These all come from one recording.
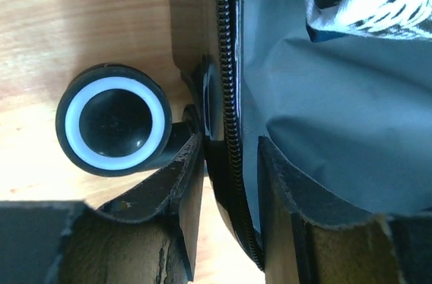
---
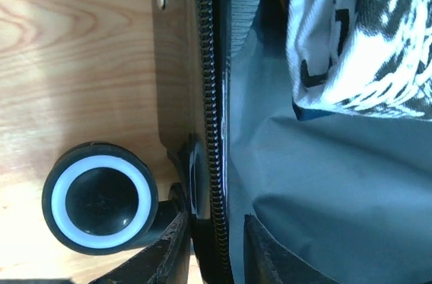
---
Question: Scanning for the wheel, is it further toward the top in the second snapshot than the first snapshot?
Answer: no

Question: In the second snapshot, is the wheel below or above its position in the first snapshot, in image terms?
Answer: below

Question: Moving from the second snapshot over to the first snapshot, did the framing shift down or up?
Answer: down

